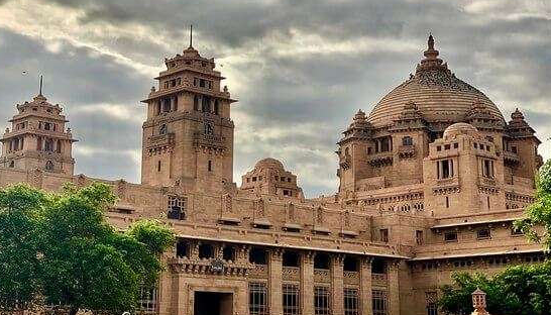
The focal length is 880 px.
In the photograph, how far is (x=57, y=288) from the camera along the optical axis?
147ft

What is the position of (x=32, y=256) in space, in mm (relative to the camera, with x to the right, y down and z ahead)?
(-12538, 5134, 45375)

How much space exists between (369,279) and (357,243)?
10.7ft

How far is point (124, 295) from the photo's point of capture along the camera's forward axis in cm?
4613

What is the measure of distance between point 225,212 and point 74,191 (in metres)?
29.7

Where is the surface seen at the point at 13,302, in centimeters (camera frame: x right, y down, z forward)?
(-1342, 742, 4494)

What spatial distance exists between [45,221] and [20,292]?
13.1 feet

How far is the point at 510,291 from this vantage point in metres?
66.2

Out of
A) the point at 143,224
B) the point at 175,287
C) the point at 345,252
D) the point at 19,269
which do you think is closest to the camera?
the point at 19,269

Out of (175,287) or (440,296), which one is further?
(440,296)

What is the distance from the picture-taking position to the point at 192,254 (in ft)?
220

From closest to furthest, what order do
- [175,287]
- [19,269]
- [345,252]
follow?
[19,269], [175,287], [345,252]

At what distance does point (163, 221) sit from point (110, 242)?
53.9 ft

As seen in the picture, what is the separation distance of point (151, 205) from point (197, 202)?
475cm

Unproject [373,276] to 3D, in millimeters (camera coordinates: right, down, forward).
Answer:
(8739, 10534, 78470)

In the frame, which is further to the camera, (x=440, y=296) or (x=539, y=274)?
(x=440, y=296)

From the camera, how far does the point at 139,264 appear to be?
50653 millimetres

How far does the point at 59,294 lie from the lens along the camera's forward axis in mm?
45051

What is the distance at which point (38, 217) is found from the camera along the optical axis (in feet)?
155

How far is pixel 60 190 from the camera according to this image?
6933 cm

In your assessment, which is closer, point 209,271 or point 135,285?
point 135,285

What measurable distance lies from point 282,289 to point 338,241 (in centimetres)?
740

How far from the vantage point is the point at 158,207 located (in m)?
73.0
